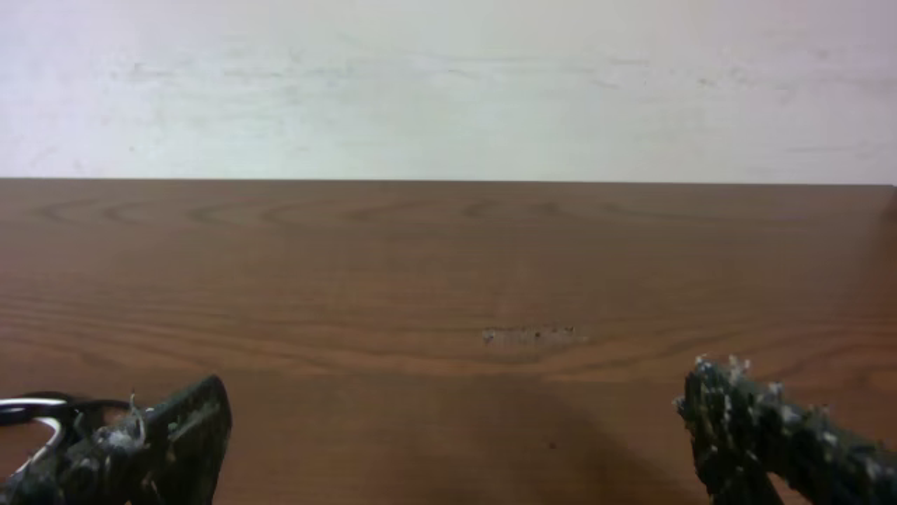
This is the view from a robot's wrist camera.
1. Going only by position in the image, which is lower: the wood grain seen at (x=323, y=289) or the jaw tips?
The jaw tips.
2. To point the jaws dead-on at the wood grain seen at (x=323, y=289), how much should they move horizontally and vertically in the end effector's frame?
11.1cm left / 13.0cm down.
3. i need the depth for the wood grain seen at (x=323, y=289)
40.8cm.
